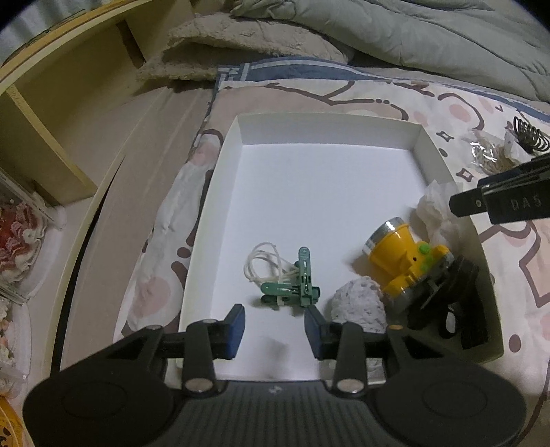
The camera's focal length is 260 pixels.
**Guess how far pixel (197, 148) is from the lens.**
33.8 centimeters

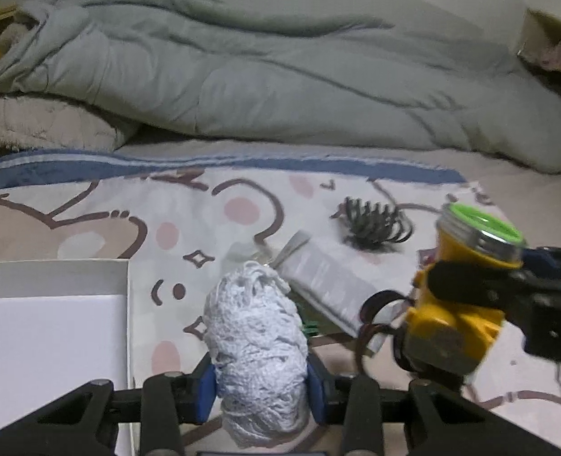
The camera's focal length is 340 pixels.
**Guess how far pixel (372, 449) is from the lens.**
5.8 centimeters

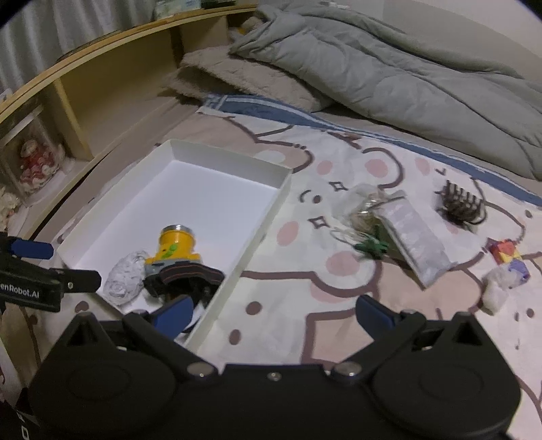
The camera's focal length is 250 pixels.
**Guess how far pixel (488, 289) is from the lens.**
26.0 centimeters

